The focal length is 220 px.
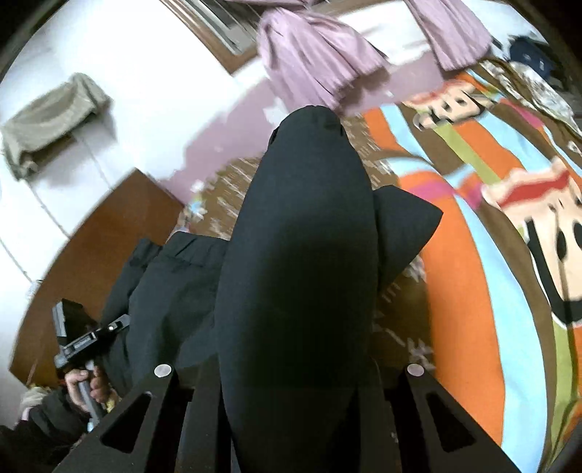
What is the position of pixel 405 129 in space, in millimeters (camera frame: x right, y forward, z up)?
(345, 513, 361)

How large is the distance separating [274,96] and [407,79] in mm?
595

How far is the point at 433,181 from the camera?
10.34 inches

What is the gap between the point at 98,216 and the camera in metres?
0.846

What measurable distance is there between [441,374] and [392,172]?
29.5 cm

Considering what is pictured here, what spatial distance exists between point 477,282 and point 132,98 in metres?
1.543

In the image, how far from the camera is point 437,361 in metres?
0.146

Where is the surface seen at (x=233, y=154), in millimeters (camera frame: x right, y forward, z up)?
(-288, 1074, 522)

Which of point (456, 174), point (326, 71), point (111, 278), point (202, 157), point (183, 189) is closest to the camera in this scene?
point (456, 174)

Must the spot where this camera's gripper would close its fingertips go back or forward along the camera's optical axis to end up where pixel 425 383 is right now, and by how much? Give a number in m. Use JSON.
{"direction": "back", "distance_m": 0.071}

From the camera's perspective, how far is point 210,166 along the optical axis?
115.0 centimetres

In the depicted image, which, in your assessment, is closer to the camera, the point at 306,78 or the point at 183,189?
the point at 306,78

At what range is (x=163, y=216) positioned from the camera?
120.0 cm

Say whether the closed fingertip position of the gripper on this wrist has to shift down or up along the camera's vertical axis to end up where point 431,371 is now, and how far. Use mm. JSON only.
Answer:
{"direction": "down", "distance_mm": 67}

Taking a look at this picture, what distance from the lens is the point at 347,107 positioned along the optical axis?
0.781m

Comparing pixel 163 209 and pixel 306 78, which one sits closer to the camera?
pixel 306 78

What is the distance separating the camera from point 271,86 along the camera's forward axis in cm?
78.0

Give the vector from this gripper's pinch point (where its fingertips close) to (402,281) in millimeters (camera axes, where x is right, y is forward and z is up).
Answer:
(123, 87, 5)

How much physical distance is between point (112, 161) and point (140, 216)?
1.439 feet

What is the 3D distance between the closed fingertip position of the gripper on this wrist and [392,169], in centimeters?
30.5

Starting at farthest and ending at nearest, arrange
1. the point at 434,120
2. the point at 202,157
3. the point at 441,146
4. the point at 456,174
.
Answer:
the point at 202,157, the point at 434,120, the point at 441,146, the point at 456,174

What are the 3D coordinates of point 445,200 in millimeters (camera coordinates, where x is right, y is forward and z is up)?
(209, 235, 69)

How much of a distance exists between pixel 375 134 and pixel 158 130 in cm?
114.4

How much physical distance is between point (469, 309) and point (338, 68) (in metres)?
0.869

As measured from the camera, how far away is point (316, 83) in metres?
0.658

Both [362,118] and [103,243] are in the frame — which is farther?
[103,243]

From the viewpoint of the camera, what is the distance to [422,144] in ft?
1.432
